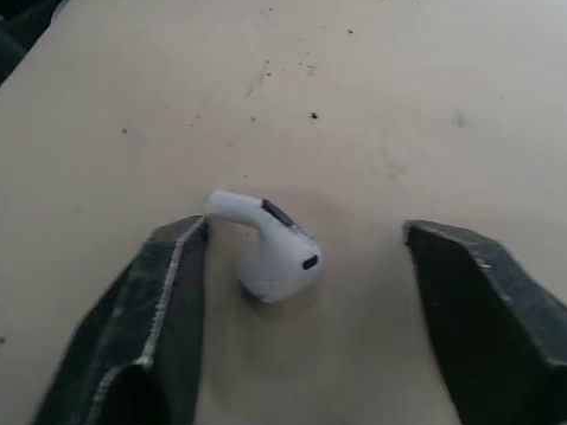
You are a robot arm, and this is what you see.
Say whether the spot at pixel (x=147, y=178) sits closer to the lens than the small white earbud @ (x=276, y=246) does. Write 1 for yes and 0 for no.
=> 0
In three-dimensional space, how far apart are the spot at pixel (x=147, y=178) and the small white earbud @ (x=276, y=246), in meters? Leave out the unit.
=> 0.042
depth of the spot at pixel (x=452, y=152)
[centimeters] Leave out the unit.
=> 12.0
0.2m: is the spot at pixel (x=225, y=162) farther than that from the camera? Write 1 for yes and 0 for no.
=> 0
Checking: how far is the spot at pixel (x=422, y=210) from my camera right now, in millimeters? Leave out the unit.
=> 113
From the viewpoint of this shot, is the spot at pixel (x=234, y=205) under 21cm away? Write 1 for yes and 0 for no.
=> 1
